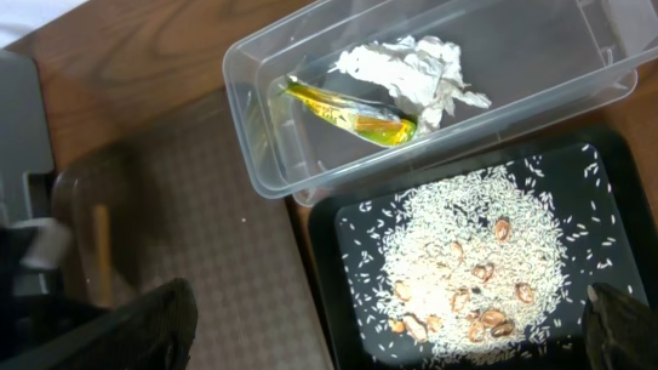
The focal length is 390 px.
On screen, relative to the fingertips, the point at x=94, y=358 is lower.
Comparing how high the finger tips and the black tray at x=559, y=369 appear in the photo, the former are higher.
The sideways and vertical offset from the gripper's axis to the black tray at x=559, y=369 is 5.7 inches to the right and 8.5 inches down.
